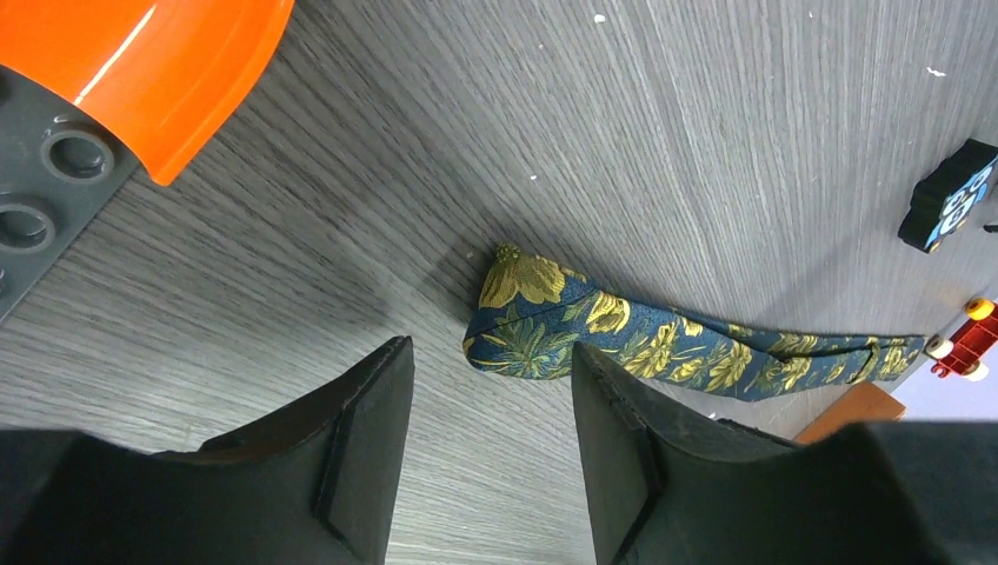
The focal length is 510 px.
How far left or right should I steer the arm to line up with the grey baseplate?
left 2.7 inches

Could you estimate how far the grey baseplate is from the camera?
around 3.3 inches

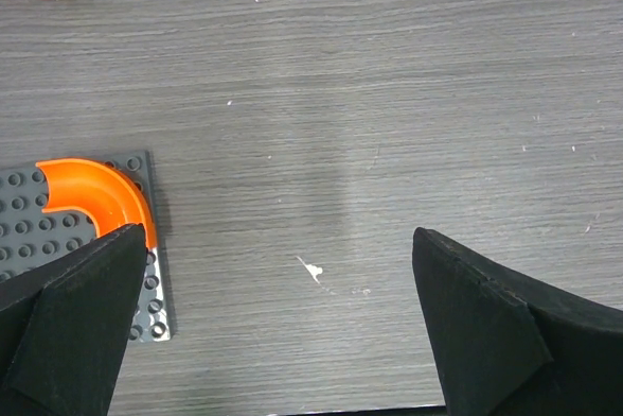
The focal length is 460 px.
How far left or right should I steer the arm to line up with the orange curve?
left 4.7 inches

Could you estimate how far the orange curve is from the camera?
around 11.3 inches

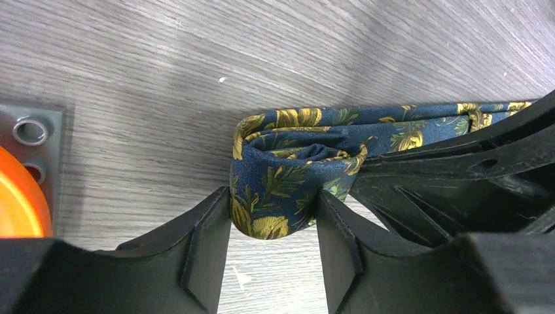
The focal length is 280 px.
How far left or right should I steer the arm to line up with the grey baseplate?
left 3.2 inches

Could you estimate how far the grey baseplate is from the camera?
around 3.7 inches

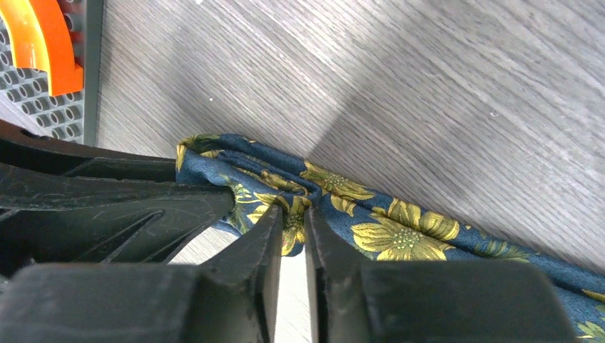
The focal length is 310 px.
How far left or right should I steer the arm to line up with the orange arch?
left 5.2 inches

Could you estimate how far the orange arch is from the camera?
around 6.1 inches

